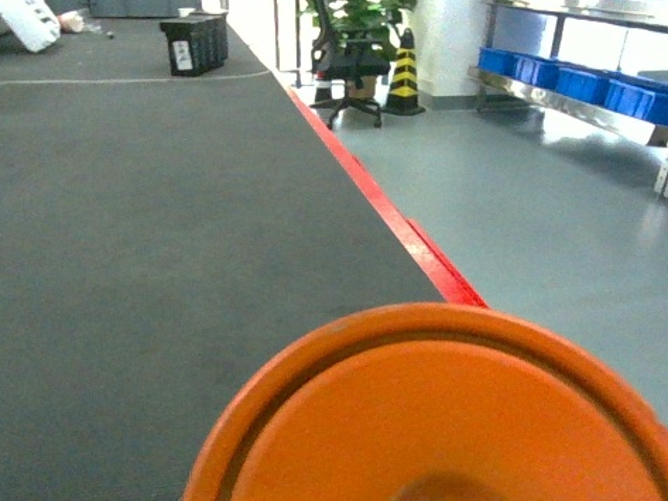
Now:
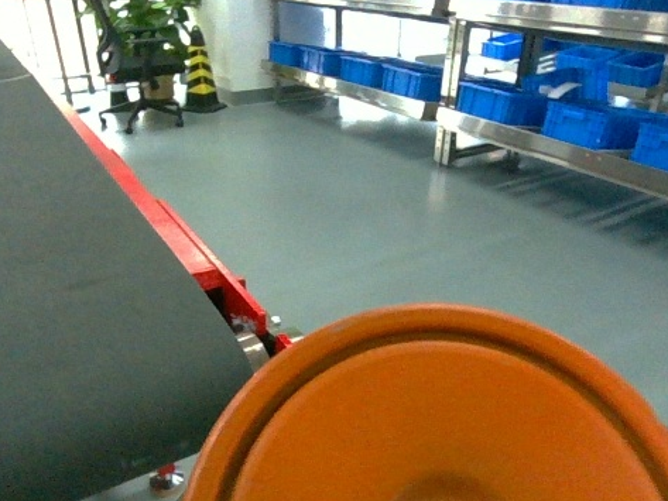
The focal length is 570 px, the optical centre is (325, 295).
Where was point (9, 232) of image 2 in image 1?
[263, 237]
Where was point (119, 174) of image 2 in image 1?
[364, 185]
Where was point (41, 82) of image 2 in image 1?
[279, 79]
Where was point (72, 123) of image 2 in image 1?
[312, 124]
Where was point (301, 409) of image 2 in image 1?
moved
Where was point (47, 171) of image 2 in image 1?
[293, 174]
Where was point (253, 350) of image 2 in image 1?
hidden
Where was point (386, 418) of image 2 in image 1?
moved
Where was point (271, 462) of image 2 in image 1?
moved
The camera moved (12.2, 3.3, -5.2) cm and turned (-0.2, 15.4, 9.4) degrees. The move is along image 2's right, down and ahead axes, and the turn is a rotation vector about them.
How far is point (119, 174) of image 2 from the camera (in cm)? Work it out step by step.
Same point in image 1: (364, 185)
Lens distortion: small
Corrected for the turn = (364, 185) rotated by (0.2, -15.4, -9.4) degrees = (190, 188)
Parallax in x = 190 - 119 = 71 px
Pixels from centre = 190 - 325 = -135 px
Depth = (focal length × move right - pixels from centre × move ahead) / parallax = (570 × 12.2 - (-135) × (-5.2)) / 71 = (6954 - 702) / 71 = 6252 / 71 = 88.1 cm
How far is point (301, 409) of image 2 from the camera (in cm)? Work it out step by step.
Same point in image 1: it moved, so can't triangulate
Estimated depth ≈ 7.6 cm
